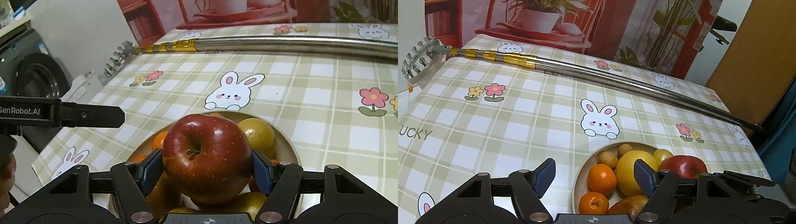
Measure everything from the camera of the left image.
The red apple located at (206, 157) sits 4.6 inches from the camera.
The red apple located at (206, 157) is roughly 2.1 inches across.
